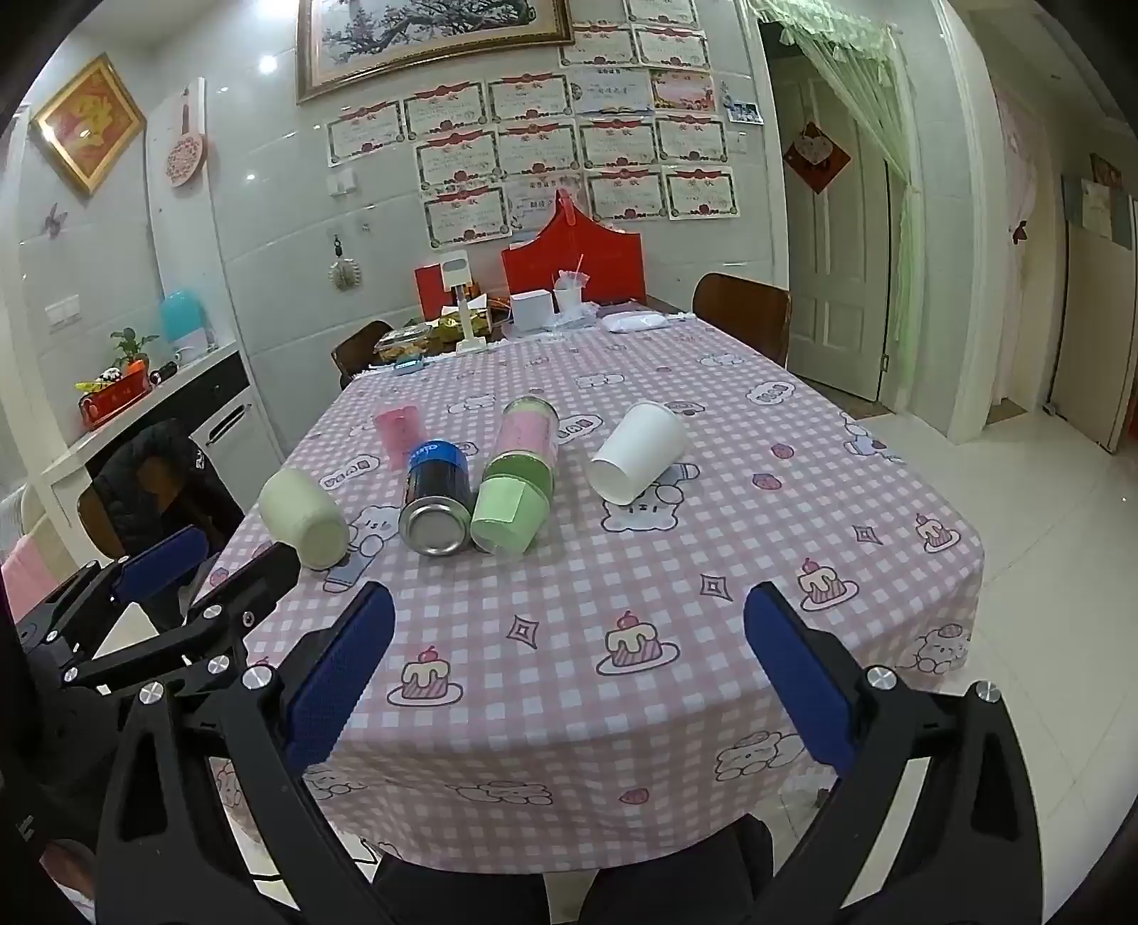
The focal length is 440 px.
The small pink tumbler @ (400, 428) is not as close as the white paper cup @ (649, 438) to which side edge of the photo, left or right?
Answer: Right
If the small pink tumbler @ (400, 428) were pushed straight toward the white paper cup @ (649, 438), which way would it move from the camera's view, right or left?
Answer: Right
